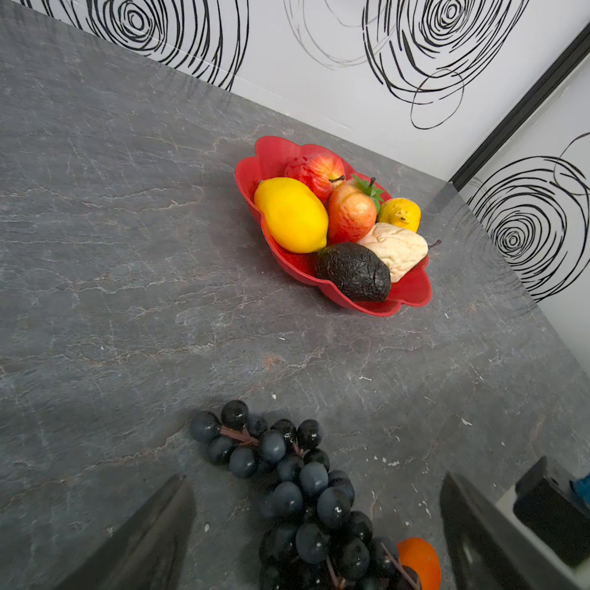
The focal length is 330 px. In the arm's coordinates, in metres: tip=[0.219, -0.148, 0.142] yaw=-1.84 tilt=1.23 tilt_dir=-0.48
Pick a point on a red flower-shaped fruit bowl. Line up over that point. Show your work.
Red flower-shaped fruit bowl: pixel (251, 168)
Going straight down, the gripper lands at: (192, 548)
Offset right in the picture ≈ -0.020 m, ignoring height (the point only appears right of the landing spot because of the viewpoint)
Offset up in the picture ≈ 0.298 m
Picture right, in the arm's axes = (cos(yaw), sin(yaw)) = (cos(-1.84), sin(-1.84)) = (-0.266, -0.964)
Picture up, in the arm's axes = (-sin(yaw), cos(yaw)) = (0.964, -0.266)
Move = offset right × picture right + offset up × picture up = -0.020 × (-0.266, -0.964) + 0.298 × (0.964, -0.266) = (0.293, -0.060) m
Target = tip + move = (0.219, -0.148) + (0.293, -0.060) = (0.512, -0.208) m
Distance to move = √(0.293² + (-0.060)²) = 0.299 m
Lined up before moving (within 0.02 m)? 0.299 ≥ 0.02, so no
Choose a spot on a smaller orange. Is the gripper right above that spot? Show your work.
Smaller orange: pixel (418, 556)
Going straight down, the gripper lands at: (192, 548)
Offset right in the picture ≈ 0.143 m
Offset up in the picture ≈ -0.001 m
Picture right, in the arm's axes = (cos(yaw), sin(yaw)) = (cos(-1.84), sin(-1.84)) = (-0.266, -0.964)
Picture up, in the arm's axes = (-sin(yaw), cos(yaw)) = (0.964, -0.266)
Move = offset right × picture right + offset up × picture up = 0.143 × (-0.266, -0.964) + (-0.001) × (0.964, -0.266) = (-0.039, -0.138) m
Target = tip + move = (0.219, -0.148) + (-0.039, -0.138) = (0.180, -0.286) m
Distance to move = √((-0.039)² + (-0.138)²) = 0.143 m
Lined up (within 0.02 m)? 0.143 ≥ 0.02, so no
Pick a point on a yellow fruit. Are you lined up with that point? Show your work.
Yellow fruit: pixel (294, 210)
Going straight down, the gripper lands at: (192, 548)
Offset right in the picture ≈ 0.027 m
Offset up in the picture ≈ 0.252 m
Picture right, in the arm's axes = (cos(yaw), sin(yaw)) = (cos(-1.84), sin(-1.84)) = (-0.266, -0.964)
Picture up, in the arm's axes = (-sin(yaw), cos(yaw)) = (0.964, -0.266)
Move = offset right × picture right + offset up × picture up = 0.027 × (-0.266, -0.964) + 0.252 × (0.964, -0.266) = (0.236, -0.093) m
Target = tip + move = (0.219, -0.148) + (0.236, -0.093) = (0.455, -0.241) m
Distance to move = √(0.236² + (-0.093)²) = 0.254 m
Lined up (within 0.02 m)? 0.254 ≥ 0.02, so no
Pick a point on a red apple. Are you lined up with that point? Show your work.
Red apple: pixel (317, 170)
Going straight down, the gripper lands at: (192, 548)
Offset right in the picture ≈ 0.045 m
Offset up in the picture ≈ 0.312 m
Picture right, in the arm's axes = (cos(yaw), sin(yaw)) = (cos(-1.84), sin(-1.84)) = (-0.266, -0.964)
Picture up, in the arm's axes = (-sin(yaw), cos(yaw)) = (0.964, -0.266)
Move = offset right × picture right + offset up × picture up = 0.045 × (-0.266, -0.964) + 0.312 × (0.964, -0.266) = (0.289, -0.126) m
Target = tip + move = (0.219, -0.148) + (0.289, -0.126) = (0.508, -0.274) m
Distance to move = √(0.289² + (-0.126)²) = 0.315 m
Lined up (within 0.02 m)? 0.315 ≥ 0.02, so no
